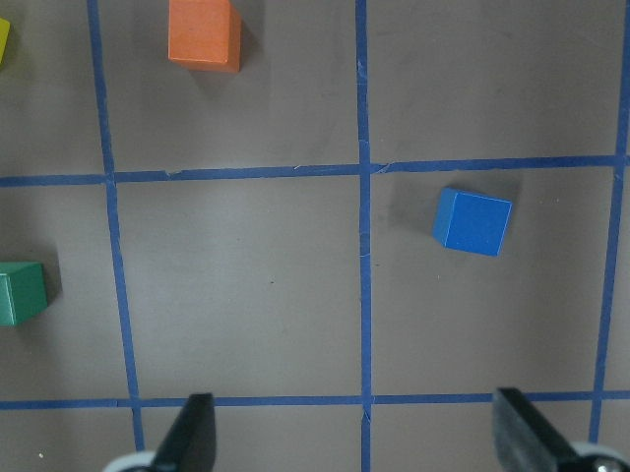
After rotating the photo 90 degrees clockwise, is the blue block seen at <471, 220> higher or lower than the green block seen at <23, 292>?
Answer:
lower
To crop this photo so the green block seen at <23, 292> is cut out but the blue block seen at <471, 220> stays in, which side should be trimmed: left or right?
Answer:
left
